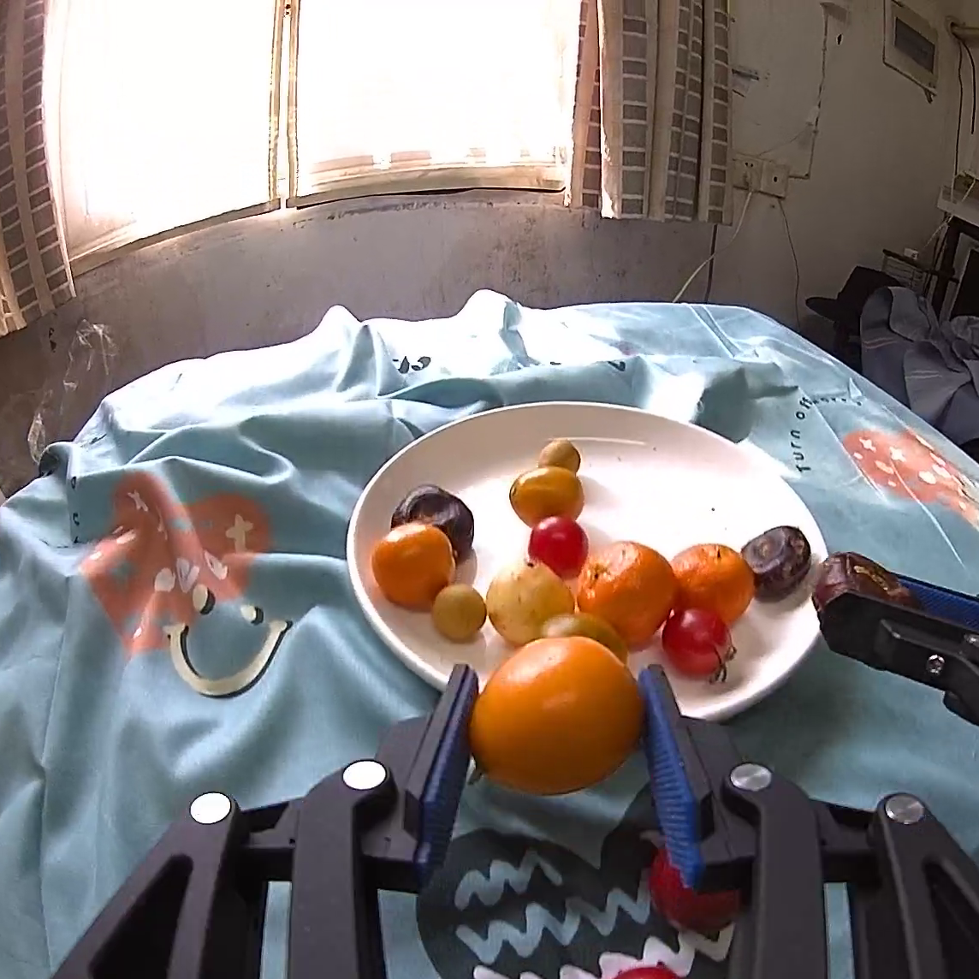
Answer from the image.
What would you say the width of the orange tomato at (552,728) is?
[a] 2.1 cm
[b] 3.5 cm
b
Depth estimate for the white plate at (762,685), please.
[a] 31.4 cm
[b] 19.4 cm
b
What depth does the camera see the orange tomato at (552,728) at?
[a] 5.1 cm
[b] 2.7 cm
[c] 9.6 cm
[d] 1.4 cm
c
